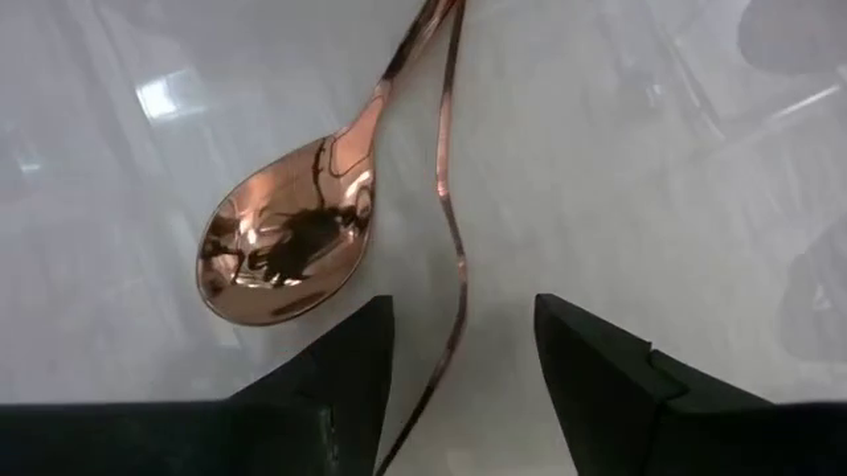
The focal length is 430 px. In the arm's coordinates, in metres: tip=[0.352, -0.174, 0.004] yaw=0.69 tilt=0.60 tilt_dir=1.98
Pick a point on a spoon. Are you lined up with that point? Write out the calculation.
Spoon: at (286, 249)
Spot straight below the gripper: (458, 318)
Error right in the picture: about -0.045 m
Error up in the picture: about 0.015 m
Picture right, in the arm's axes = (cos(yaw), sin(yaw)) = (cos(0.69), sin(0.69)) = (0.771, 0.637)
Picture up, in the arm's axes = (-sin(yaw), cos(yaw)) = (-0.637, 0.771)
Move = error right * picture right + error up * picture up = -0.045 * (0.771, 0.637) + 0.015 * (-0.637, 0.771) = (-0.044, -0.017) m
Target = tip + move = (0.352, -0.174) + (-0.044, -0.017) = (0.308, -0.191) m
Length of the move = sqrt((-0.044)^2 + (-0.017)^2) = 0.047 m
Lined up (within 0.02 m)? 0.047 >= 0.02, so no
